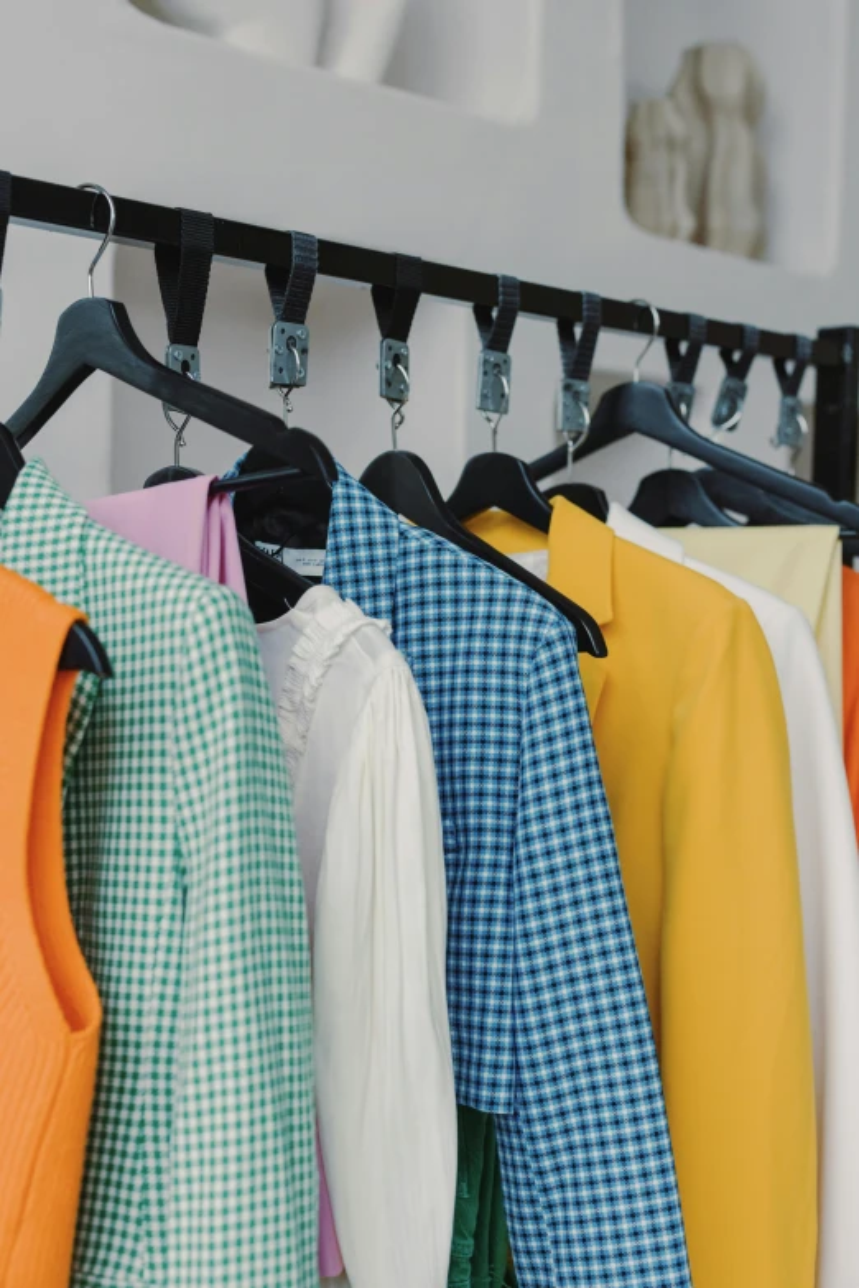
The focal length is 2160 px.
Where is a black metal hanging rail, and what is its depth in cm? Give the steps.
Pixel: (361, 267)
Opposite edges: (12, 194), (841, 359)
Span in the image = √((841 − 12)² + (359 − 194)²) = 845 px
True span ≈ 66.9 cm
Distance = focal length × true span / span in the image = 2160 × 66.9 / 845 = 171.0 cm
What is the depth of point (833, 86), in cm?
285.8
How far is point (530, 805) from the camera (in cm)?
153.7
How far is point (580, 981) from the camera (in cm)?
151.1
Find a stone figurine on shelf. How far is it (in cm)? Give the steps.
Pixel: (710, 150)
Opposite edges: (710, 45), (710, 245)
Span in the image = 245 − 45 = 200 px
True span ≈ 26.2 cm
Distance = focal length × true span / span in the image = 2160 × 26.2 / 200 = 283.0 cm
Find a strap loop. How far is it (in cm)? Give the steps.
Pixel: (397, 336)
Opposite edges: (394, 449), (402, 255)
Span in the image = √((402 − 394)² + (449 − 255)²) = 194 px
True span ≈ 16.4 cm
Distance = focal length × true span / span in the image = 2160 × 16.4 / 194 = 182.6 cm
